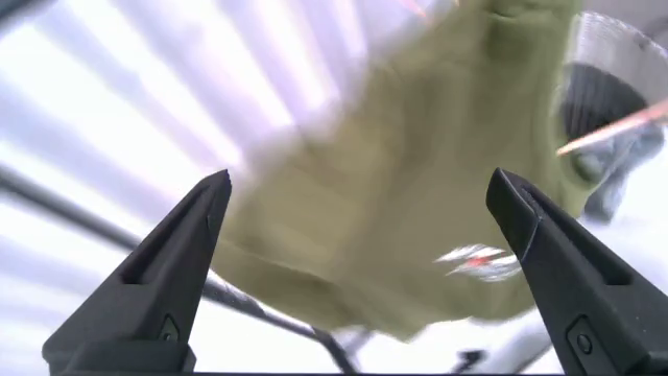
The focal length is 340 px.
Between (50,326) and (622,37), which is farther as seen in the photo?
(50,326)

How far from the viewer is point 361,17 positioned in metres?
1.171

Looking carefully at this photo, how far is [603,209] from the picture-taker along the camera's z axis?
2.179ft

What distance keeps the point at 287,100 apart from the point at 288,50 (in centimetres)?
18.3

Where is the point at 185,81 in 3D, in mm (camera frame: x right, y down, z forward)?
(-437, -320, 1003)

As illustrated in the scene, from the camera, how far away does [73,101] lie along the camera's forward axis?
895 mm

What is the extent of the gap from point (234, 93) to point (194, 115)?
5.84 inches

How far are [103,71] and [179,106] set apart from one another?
0.216 metres

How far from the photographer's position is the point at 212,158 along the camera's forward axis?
1.246 metres

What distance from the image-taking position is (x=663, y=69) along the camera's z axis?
2.544ft

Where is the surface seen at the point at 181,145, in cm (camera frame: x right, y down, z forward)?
(-51.2, -14.8, 114.3)

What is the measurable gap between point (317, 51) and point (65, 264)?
3.730 feet

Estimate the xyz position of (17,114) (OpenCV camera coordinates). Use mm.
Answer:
(-787, -187, 837)

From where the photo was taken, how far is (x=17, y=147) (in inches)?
34.49

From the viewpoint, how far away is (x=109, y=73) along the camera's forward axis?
895mm

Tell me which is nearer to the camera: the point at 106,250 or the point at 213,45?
the point at 213,45

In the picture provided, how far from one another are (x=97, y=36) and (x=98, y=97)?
165 millimetres

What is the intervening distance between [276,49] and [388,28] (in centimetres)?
44.4

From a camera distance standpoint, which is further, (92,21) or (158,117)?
(158,117)

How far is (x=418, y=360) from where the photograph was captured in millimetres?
1019

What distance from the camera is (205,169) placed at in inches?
48.68

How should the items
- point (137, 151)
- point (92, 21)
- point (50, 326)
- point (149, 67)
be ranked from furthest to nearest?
point (50, 326) > point (137, 151) > point (149, 67) > point (92, 21)

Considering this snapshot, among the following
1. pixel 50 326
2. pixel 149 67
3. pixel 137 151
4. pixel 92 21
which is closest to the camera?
pixel 92 21
